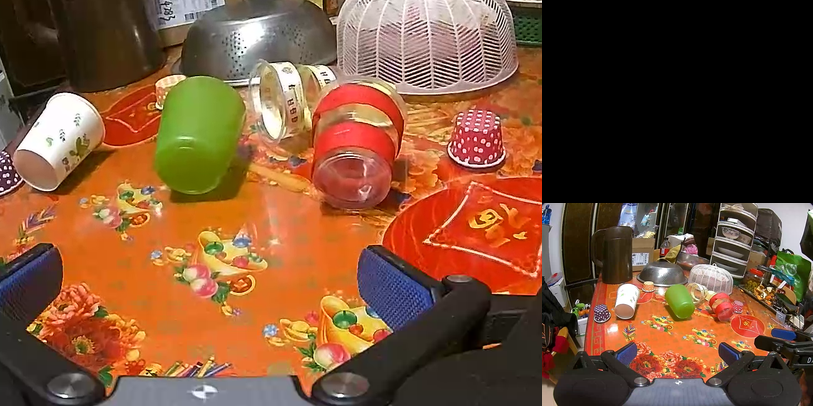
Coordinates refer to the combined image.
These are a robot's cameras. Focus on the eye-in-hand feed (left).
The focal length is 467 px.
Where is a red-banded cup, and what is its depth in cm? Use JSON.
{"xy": [354, 142], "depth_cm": 28.1}
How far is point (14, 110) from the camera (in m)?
1.33
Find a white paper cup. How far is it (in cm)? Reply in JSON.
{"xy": [59, 141], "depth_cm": 40.4}
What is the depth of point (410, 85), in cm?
42.7
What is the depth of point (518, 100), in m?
0.39
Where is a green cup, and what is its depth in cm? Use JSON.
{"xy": [196, 142], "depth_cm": 33.9}
